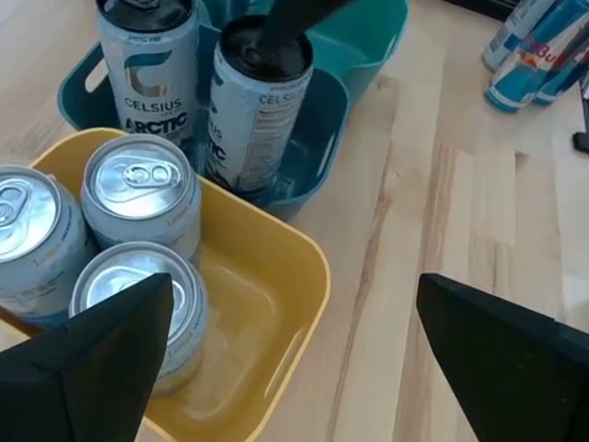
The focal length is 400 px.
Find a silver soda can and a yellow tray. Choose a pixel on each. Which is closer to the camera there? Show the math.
Silver soda can: pixel (147, 28), depth: about 21.9 cm
Yellow tray: pixel (265, 270), depth: about 30.0 cm
Comparison: 21.9 < 30.0
Answer: silver soda can
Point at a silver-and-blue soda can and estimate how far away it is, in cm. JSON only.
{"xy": [554, 85], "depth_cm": 44.9}
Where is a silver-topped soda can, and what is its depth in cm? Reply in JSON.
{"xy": [17, 247], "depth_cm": 18.4}
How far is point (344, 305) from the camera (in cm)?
32.5
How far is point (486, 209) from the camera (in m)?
0.395
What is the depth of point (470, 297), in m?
0.088
